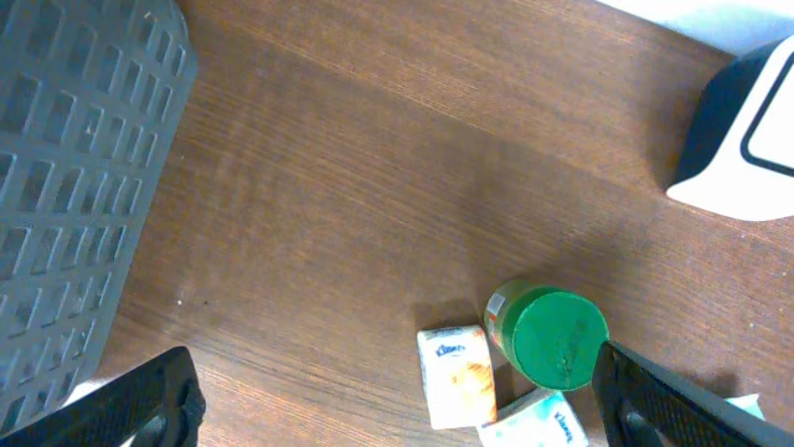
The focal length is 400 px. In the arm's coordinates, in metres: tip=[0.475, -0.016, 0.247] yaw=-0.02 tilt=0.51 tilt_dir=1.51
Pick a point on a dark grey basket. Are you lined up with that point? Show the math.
Dark grey basket: pixel (75, 186)
Going straight down, the gripper lands at: (388, 280)
Error right in the image ~ -0.185 m
Error up in the image ~ 0.061 m
Image right, in the arm's axes = (cos(yaw), sin(yaw)) = (cos(-0.02), sin(-0.02)) = (1.000, -0.020)
Image up, in the arm's axes = (-sin(yaw), cos(yaw)) = (0.020, 1.000)
Move = error right * image right + error up * image up = -0.185 * (1.000, -0.020) + 0.061 * (0.020, 1.000) = (-0.184, 0.065) m
Goal = tip + move = (0.475, -0.016) + (-0.184, 0.065) = (0.291, 0.049) m
Distance to move = sqrt((-0.184)**2 + 0.065**2) = 0.195 m
Lined up (within 0.02 m)? 0.195 >= 0.02, so no
